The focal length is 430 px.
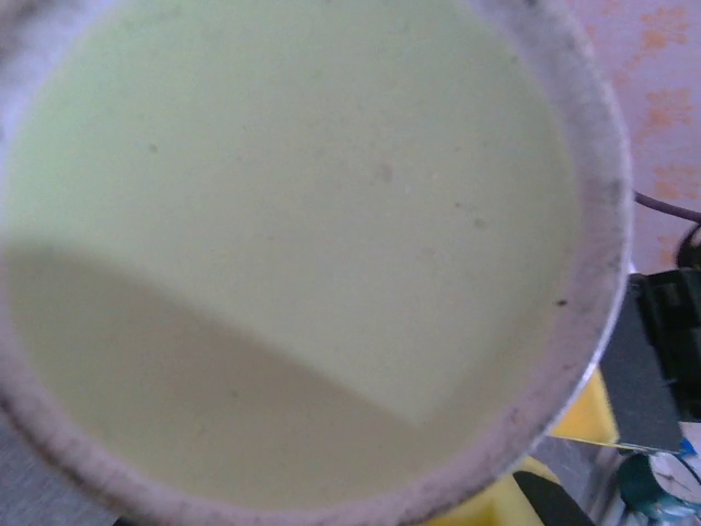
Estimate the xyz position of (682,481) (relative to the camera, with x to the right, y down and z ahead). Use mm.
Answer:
(428, 275, 542)

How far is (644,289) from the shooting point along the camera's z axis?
0.551ft

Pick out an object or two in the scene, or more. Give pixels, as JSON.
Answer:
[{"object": "mug", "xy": [297, 219]}]

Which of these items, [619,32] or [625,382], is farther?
[619,32]

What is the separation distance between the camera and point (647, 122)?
55.6 cm

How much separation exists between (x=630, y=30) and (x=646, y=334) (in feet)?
1.820

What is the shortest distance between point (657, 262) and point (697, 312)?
518 mm

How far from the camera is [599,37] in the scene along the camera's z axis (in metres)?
0.566

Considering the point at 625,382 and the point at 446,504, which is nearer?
the point at 446,504

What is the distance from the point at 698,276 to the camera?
0.565 feet

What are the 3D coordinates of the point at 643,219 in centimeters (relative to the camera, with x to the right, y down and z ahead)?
(41.1, -6.1, 58.8)

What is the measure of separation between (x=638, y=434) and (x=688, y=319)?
0.058 metres

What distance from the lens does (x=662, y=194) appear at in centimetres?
56.7

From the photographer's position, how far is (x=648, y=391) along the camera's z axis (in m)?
0.149

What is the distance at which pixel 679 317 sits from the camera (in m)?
0.169

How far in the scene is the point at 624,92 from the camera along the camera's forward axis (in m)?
0.563

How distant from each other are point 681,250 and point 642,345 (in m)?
0.112

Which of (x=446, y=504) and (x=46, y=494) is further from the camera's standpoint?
(x=46, y=494)
